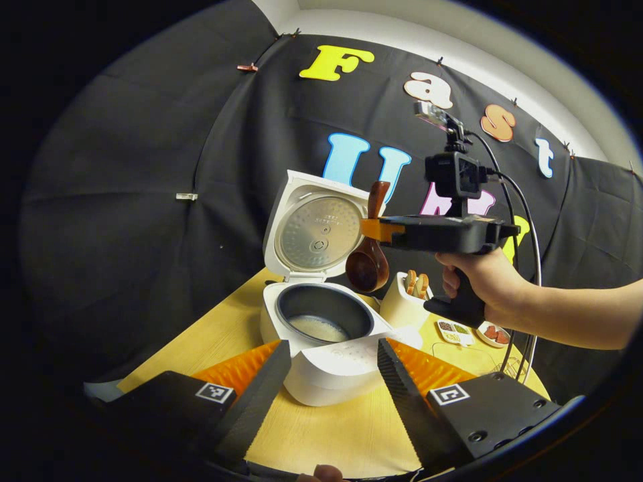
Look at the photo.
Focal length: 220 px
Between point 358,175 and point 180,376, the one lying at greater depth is point 358,175.
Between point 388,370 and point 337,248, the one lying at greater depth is point 337,248.
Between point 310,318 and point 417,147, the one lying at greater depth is point 417,147.
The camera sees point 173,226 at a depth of 68.9 centimetres.
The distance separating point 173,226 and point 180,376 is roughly 81.3 centimetres.
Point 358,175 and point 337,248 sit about 41.4 centimetres from each other.
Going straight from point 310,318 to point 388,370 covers 38.8 centimetres.
